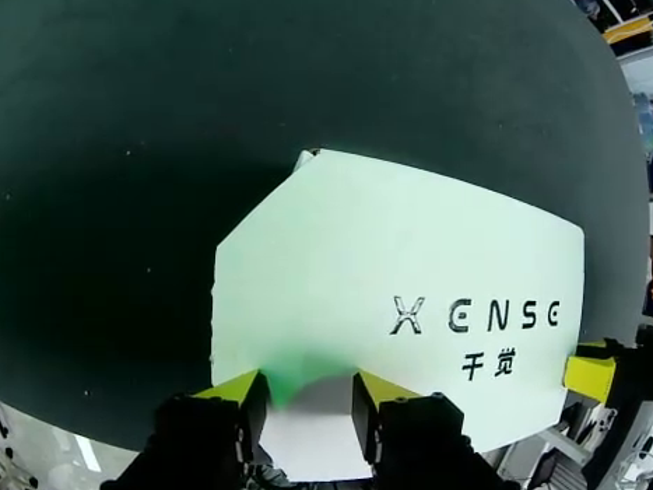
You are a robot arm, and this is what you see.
Looking at point (536, 427) and point (302, 184), the camera sits closer to point (302, 184).
The estimated depth of point (477, 359) from the camera is 12.4cm.
Looking through the camera, the box near (406, 275) is about 11.3cm away.
